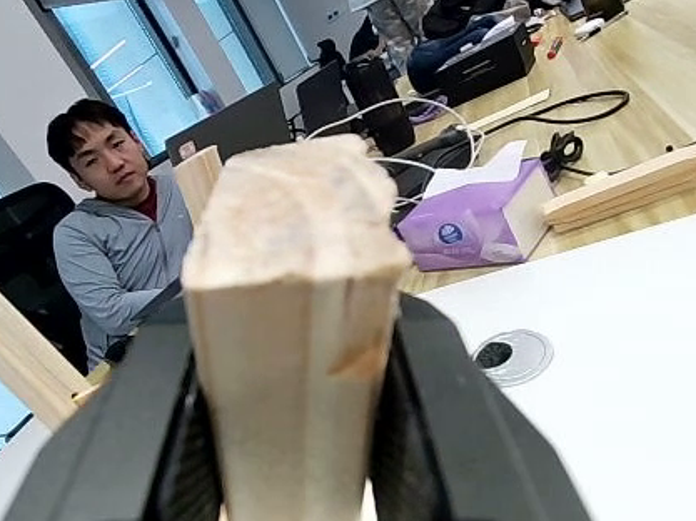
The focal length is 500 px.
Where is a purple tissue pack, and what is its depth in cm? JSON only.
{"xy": [478, 224], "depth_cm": 47.5}
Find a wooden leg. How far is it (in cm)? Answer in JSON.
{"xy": [296, 263], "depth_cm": 6.2}
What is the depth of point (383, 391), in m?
0.07
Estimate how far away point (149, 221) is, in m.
1.27
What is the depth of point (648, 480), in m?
0.24
